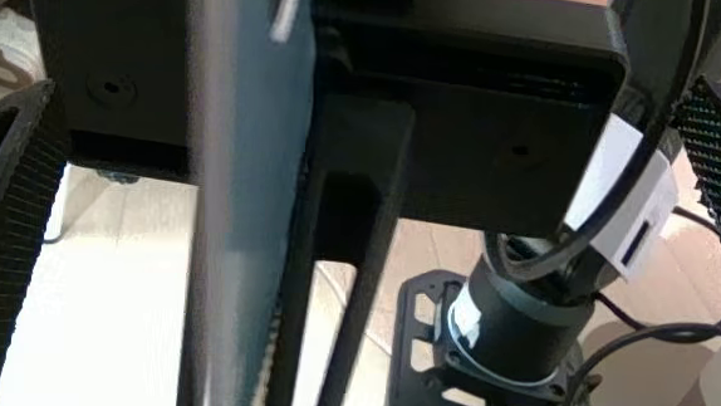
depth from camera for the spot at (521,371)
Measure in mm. Approximately 582 millimeters.
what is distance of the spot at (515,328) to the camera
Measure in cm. Approximately 56.7 centimeters.
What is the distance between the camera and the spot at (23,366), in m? Approximately 1.102 meters.
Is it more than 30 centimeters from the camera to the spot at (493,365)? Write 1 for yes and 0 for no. 1
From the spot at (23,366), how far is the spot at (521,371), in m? Approximately 0.782 meters.
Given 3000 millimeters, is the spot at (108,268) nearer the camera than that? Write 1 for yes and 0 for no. 1
